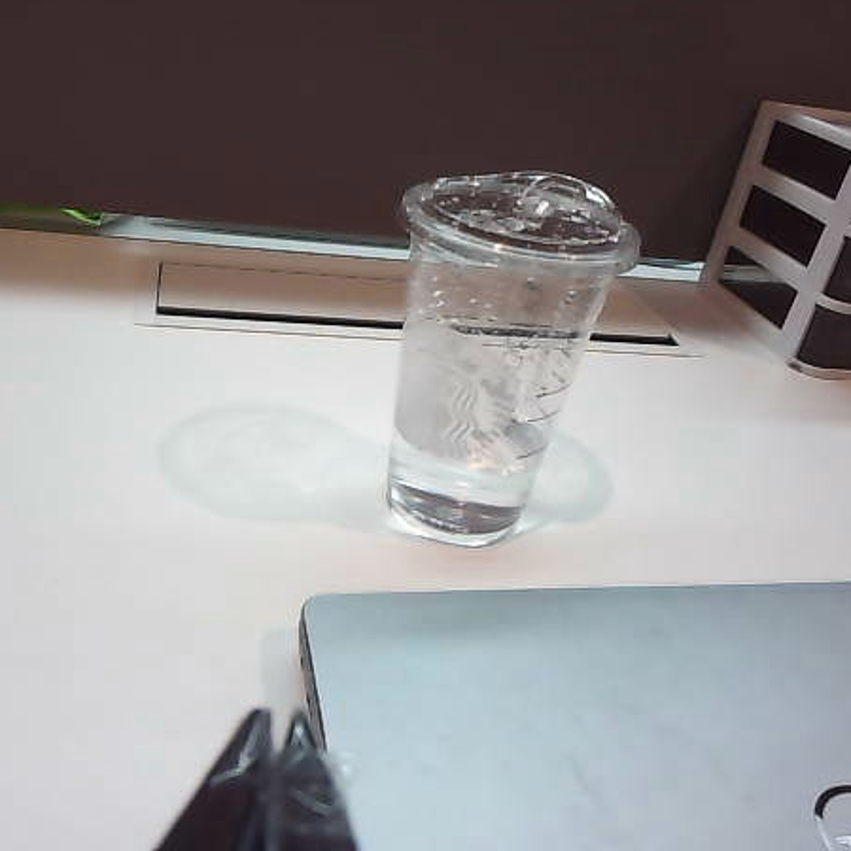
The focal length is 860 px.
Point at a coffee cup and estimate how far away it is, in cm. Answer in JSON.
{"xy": [498, 379], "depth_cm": 33.9}
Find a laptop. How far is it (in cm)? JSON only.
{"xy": [630, 710], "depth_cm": 28.7}
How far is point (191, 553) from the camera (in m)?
0.356
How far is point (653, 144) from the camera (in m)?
0.679
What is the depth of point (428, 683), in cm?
28.5
